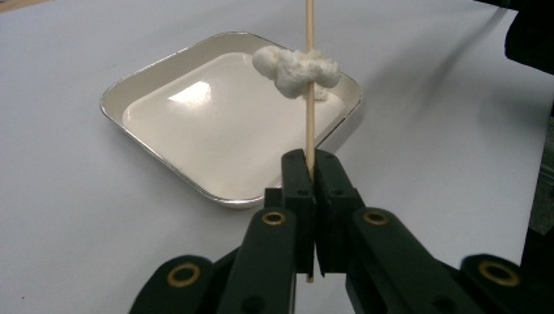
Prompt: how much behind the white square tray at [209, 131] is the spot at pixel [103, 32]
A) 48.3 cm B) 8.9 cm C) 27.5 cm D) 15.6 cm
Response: B) 8.9 cm

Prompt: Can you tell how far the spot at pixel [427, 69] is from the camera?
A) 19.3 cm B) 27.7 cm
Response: B) 27.7 cm

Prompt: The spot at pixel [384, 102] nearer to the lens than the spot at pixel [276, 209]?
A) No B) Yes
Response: A) No

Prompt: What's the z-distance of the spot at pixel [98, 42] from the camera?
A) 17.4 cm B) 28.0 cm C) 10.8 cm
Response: B) 28.0 cm

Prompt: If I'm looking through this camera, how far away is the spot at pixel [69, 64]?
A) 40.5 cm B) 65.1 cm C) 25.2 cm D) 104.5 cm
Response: C) 25.2 cm

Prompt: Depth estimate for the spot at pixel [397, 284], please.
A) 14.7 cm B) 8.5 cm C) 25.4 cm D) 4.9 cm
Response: D) 4.9 cm

